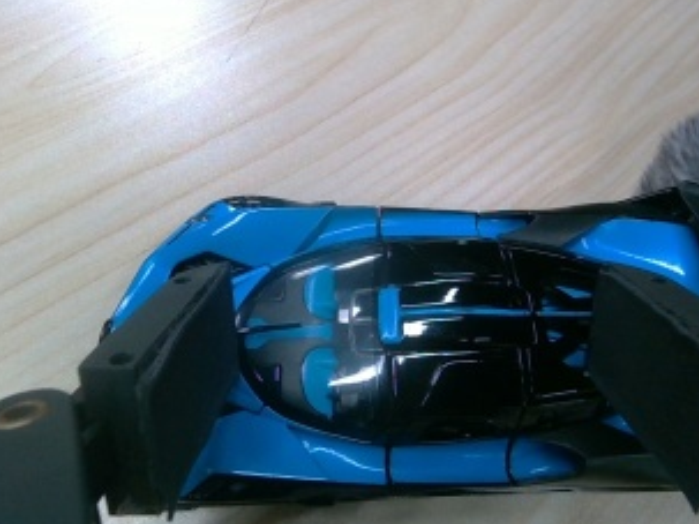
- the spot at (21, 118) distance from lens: 16 cm
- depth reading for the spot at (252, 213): 10 cm
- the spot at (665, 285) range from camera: 8 cm
